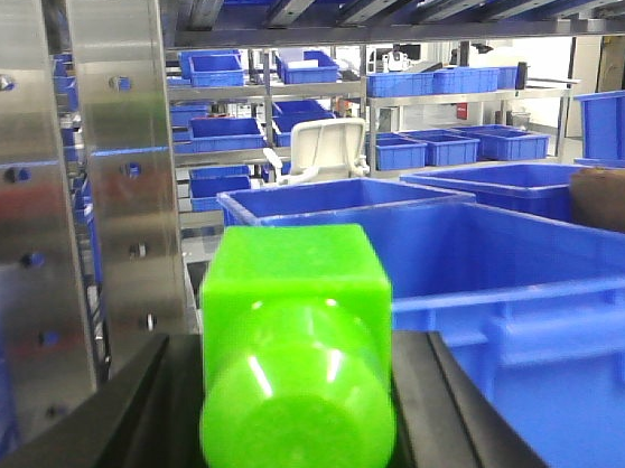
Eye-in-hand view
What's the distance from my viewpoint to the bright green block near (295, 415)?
I'd say 3.0 inches.
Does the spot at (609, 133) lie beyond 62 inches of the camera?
No
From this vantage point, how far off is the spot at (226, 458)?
Estimated at 3.1 inches.
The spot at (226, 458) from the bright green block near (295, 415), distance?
0.5 inches
